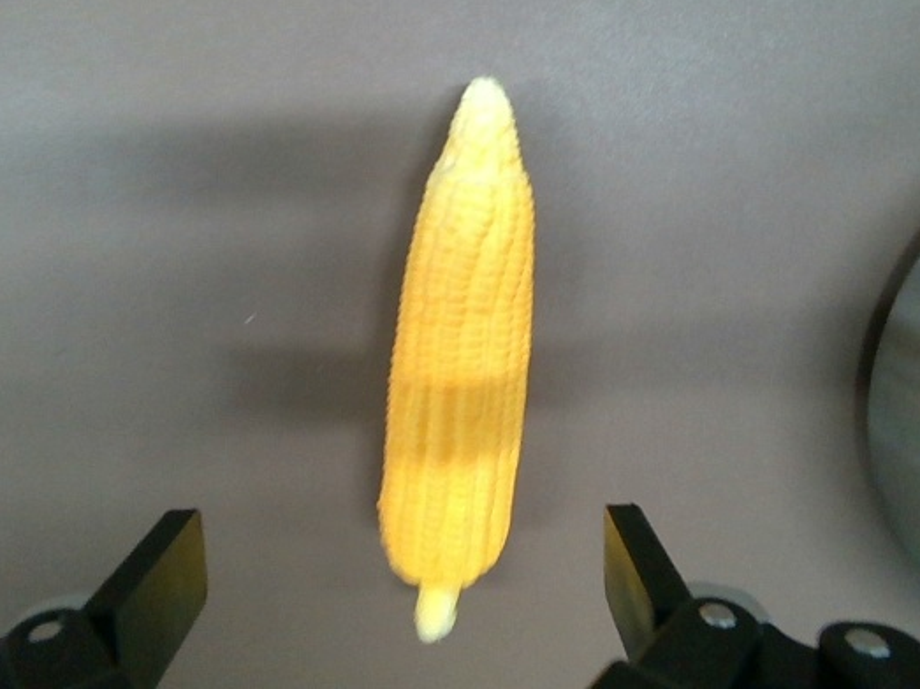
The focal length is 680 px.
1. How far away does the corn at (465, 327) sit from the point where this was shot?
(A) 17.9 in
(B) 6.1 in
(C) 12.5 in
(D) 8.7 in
D
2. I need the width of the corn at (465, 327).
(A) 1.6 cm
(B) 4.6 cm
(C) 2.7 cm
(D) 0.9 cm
B
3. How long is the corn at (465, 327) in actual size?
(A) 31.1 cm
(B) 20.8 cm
B
